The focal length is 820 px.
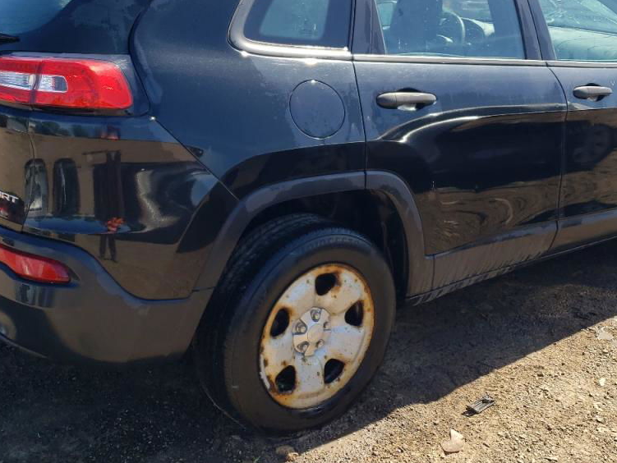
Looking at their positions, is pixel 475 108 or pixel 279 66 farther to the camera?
pixel 475 108

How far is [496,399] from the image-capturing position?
3.36 m

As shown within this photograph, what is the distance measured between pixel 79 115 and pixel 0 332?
30.3 inches

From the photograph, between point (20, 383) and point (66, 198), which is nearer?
point (66, 198)

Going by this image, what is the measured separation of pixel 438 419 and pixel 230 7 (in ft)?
5.66

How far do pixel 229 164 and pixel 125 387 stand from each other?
1.23 metres

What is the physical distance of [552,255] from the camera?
3.82 m

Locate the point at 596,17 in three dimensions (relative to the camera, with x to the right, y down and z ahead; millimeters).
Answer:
(1408, -1047, 3937)

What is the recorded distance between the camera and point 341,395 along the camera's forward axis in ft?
10.2

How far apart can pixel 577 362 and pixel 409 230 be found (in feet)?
3.81

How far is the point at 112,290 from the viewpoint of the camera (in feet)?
8.21

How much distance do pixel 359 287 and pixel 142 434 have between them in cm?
94

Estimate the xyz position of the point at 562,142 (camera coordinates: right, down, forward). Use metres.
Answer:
(1.10, -0.39, 3.52)

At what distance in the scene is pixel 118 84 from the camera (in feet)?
7.87

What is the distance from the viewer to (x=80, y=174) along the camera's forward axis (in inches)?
95.0

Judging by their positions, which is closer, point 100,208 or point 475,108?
point 100,208

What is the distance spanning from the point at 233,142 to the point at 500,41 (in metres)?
1.45

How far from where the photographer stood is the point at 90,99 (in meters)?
2.37

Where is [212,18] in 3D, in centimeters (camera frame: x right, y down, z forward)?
(-31, -68, 259)

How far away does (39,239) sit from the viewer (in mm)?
2485

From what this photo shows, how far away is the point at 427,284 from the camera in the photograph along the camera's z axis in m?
3.29
